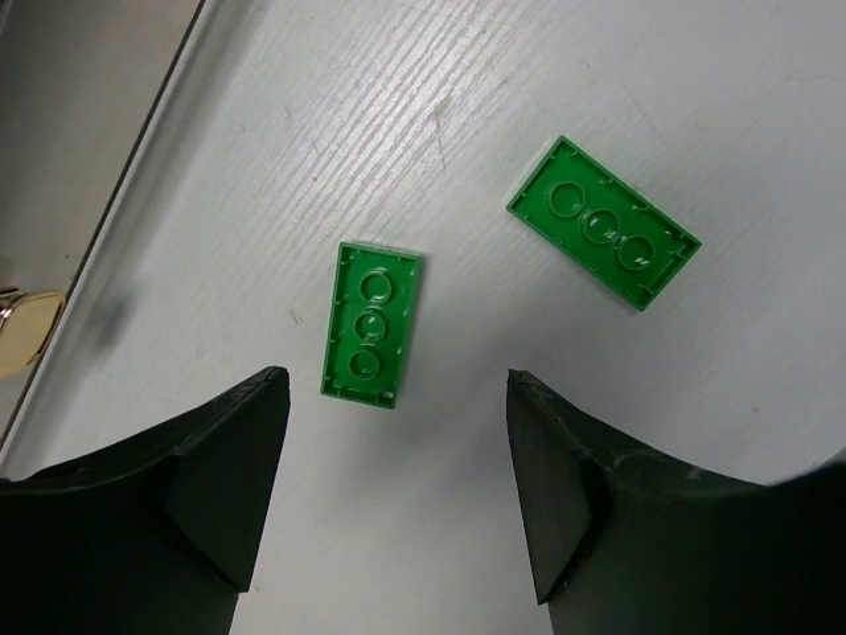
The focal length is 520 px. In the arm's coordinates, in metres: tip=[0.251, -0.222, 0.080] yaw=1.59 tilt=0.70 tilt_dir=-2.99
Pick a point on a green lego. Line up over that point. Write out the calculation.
Green lego: at (571, 199)
Where the gripper would land: (419, 331)
Gap right in the image ≈ 0.057 m
Gap up in the image ≈ 0.053 m
Image right, in the arm's axes = (cos(yaw), sin(yaw)) = (cos(1.59), sin(1.59)) = (-0.019, 1.000)
Image up, in the arm's axes = (-sin(yaw), cos(yaw)) = (-1.000, -0.019)
Move = gap right × image right + gap up × image up = 0.057 × (-0.019, 1.000) + 0.053 × (-1.000, -0.019) = (-0.054, 0.056) m
New position = tip + move = (0.251, -0.222) + (-0.054, 0.056) = (0.197, -0.166) m
Length of the move = √((-0.054)² + 0.056²) = 0.078 m
Already lined up (within 0.02 m)? 0.078 ≥ 0.02, so no
